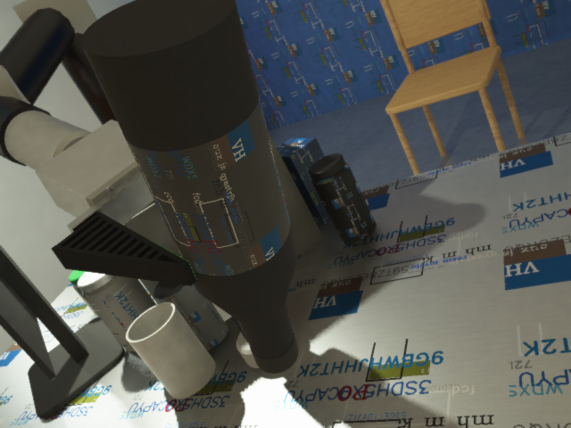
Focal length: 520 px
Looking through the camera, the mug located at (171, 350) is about 70.7 cm away.
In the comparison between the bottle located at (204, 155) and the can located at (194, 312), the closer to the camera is the bottle.
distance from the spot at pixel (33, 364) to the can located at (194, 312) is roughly 47.4 cm
